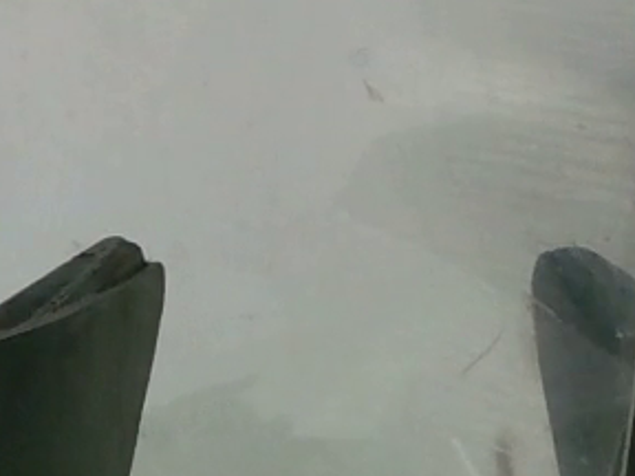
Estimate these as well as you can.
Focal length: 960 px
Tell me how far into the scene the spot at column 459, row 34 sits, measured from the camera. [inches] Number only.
6.8

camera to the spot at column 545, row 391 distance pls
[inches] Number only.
7.7

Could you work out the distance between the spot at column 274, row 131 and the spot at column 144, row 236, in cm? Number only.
6.5

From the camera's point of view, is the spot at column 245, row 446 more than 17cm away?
Yes

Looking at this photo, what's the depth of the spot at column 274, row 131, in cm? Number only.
21.4

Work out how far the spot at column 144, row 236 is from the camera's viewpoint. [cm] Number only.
26.3

